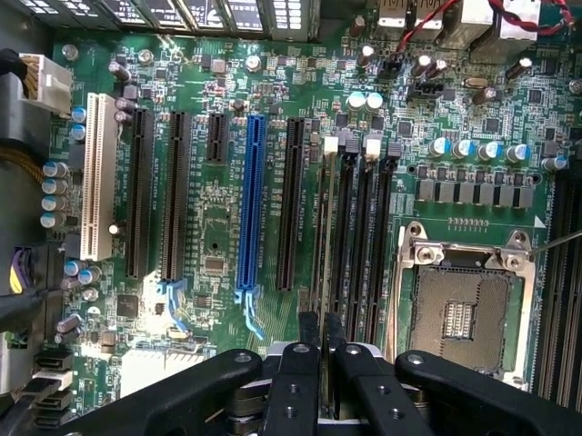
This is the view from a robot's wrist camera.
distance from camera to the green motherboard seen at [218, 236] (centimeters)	19.4
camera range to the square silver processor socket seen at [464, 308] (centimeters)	19.1
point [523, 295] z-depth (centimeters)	19.1
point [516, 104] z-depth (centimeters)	18.6
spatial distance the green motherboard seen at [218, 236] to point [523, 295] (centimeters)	16.7
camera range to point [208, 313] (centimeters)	19.6
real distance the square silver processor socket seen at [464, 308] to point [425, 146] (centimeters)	8.9
